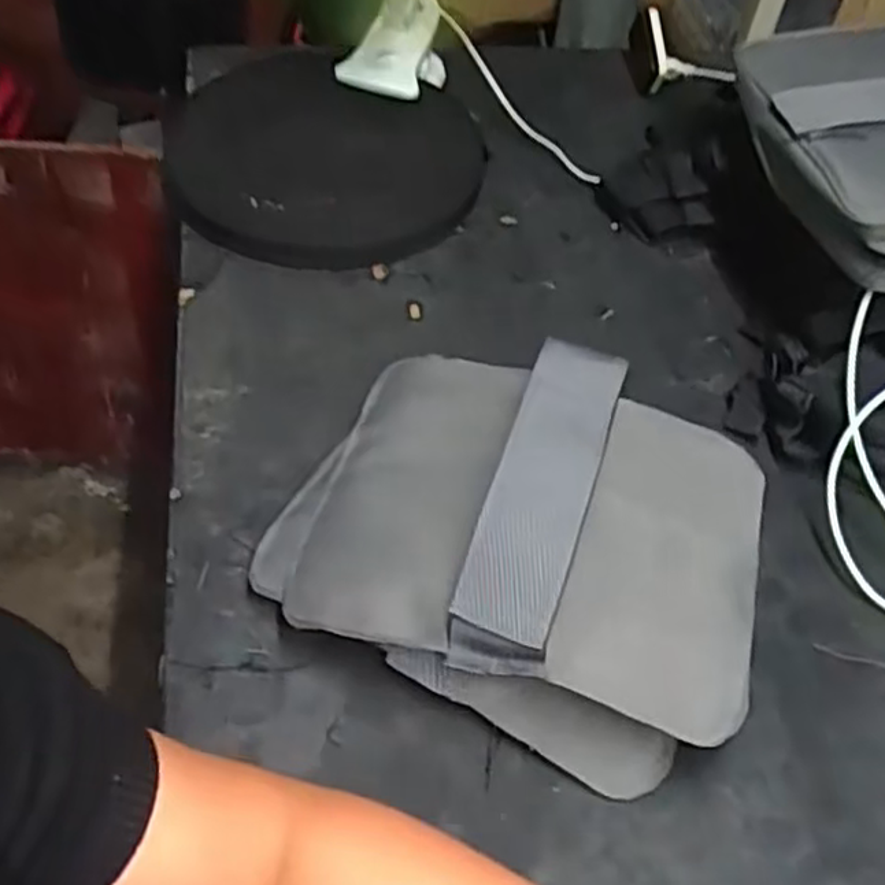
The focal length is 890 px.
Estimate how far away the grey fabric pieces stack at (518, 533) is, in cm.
52.6
